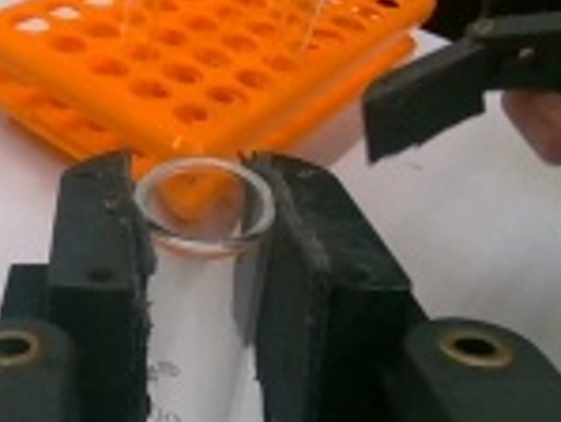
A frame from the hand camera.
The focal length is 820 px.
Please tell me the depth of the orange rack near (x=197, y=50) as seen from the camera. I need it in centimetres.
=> 35.8 cm
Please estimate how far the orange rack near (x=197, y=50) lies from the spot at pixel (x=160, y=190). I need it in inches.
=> 10.7 in
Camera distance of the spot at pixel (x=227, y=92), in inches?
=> 13.4 in
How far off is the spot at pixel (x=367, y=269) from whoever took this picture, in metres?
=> 0.083 m
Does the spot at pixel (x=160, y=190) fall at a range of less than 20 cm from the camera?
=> yes
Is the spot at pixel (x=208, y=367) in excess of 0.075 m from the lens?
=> yes
